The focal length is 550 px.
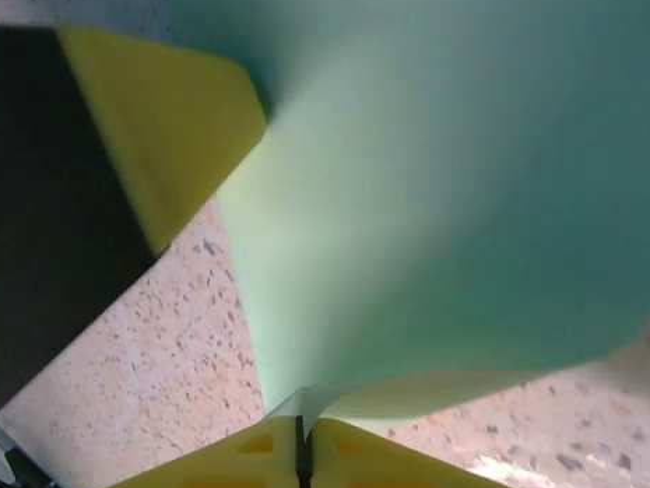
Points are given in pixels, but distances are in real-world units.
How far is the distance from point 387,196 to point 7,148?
0.064 metres

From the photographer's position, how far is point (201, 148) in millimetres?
91

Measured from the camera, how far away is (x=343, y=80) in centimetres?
10.0

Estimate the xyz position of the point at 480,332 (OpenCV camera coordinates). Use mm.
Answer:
(29, 16, 104)

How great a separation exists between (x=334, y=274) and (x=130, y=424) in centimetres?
17.5

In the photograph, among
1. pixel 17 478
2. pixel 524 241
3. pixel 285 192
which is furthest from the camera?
pixel 17 478

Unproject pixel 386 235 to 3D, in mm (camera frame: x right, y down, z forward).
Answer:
(12, -2, 108)

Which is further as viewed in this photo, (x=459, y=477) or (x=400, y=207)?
(x=400, y=207)

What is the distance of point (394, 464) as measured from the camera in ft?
0.236

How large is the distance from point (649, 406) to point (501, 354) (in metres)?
0.024

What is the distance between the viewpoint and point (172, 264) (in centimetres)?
16.5

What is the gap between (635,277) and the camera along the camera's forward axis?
3.24 inches

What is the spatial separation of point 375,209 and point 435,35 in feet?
0.112

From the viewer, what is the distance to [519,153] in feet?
0.280

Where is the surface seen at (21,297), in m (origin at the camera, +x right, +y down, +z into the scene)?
(-0.042, 0.007, 0.073)

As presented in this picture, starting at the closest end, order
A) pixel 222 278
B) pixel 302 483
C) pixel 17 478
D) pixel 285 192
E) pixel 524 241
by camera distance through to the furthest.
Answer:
pixel 302 483
pixel 524 241
pixel 285 192
pixel 222 278
pixel 17 478

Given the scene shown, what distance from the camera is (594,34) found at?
0.072m

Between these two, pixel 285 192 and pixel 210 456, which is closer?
pixel 210 456

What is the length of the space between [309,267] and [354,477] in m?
0.062

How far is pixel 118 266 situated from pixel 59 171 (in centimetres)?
1.6

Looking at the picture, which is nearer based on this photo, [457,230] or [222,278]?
[457,230]

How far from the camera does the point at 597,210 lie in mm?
82

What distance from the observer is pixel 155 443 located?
0.240 meters
